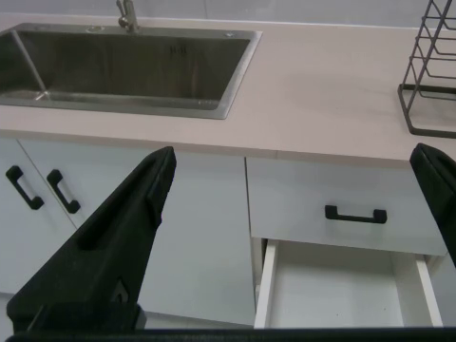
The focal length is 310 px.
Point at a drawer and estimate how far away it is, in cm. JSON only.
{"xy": [332, 286], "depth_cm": 72.0}
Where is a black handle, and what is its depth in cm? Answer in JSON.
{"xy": [53, 179], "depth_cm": 54.2}
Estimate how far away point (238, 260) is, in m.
0.663
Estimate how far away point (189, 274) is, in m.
0.721
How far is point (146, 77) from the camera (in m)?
0.871
